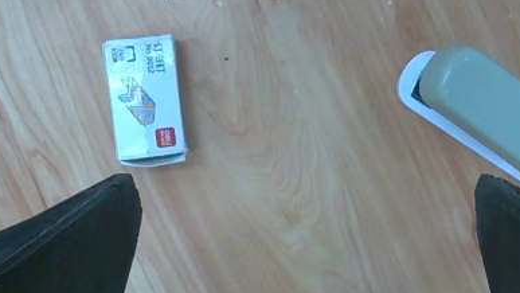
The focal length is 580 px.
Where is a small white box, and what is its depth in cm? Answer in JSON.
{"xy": [137, 57], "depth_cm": 25.6}
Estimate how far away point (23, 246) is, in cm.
9.6
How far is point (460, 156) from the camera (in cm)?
28.1
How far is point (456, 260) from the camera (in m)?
0.28
